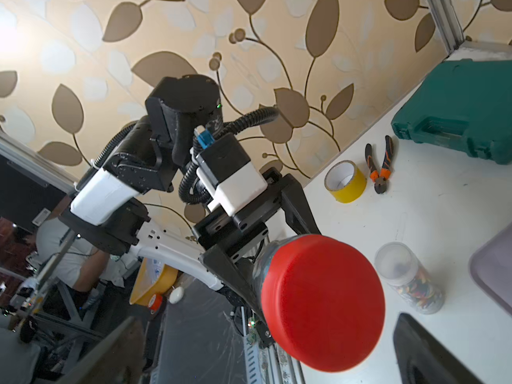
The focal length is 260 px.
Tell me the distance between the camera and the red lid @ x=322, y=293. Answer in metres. Approximately 0.135 m.
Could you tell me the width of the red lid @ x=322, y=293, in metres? Approximately 0.065 m.
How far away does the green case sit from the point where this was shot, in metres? Approximately 0.480 m.
